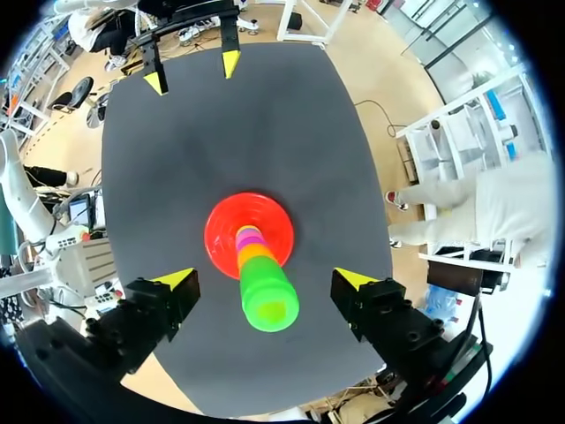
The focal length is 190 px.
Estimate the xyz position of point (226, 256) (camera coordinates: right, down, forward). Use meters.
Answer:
(-0.084, 0.094, 0.331)

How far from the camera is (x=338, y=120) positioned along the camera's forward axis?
1.334 feet

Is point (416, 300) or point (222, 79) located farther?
point (416, 300)

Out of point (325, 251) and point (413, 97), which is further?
point (413, 97)

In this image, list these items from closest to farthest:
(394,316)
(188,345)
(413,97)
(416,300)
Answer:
(394,316), (188,345), (416,300), (413,97)

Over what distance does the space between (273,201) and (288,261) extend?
0.413 ft

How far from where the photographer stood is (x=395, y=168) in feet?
4.150

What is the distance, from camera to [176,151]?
1.145 ft

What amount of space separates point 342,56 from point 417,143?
1.074 metres

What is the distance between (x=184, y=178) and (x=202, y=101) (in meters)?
0.188

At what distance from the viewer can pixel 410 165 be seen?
1.231 m

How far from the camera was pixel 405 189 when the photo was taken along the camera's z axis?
42.20 inches

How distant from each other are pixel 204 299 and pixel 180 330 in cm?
12.0

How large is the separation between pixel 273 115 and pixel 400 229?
47.05 inches

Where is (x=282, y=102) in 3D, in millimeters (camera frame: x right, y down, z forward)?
(24, -241, 388)

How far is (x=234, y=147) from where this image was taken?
367 mm

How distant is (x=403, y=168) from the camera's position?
128.0 centimetres

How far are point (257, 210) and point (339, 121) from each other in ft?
0.977

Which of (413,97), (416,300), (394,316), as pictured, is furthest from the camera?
(413,97)

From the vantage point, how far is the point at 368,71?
1.313 meters

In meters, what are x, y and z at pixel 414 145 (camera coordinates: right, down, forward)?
(1.189, -0.508, 1.158)

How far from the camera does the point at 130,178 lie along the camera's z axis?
0.330 metres
